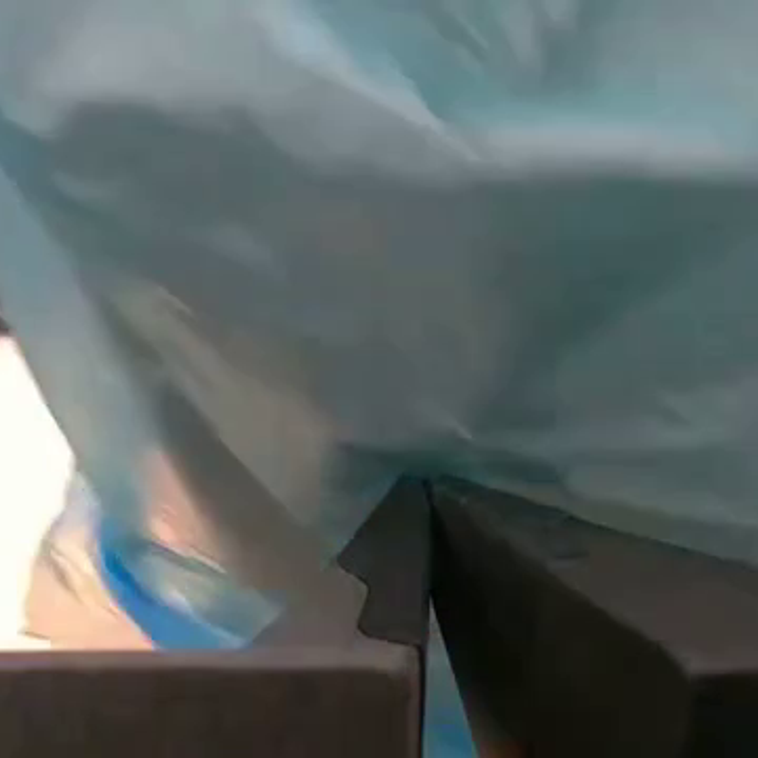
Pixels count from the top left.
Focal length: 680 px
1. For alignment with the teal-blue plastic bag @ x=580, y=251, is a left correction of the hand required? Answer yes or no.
No.
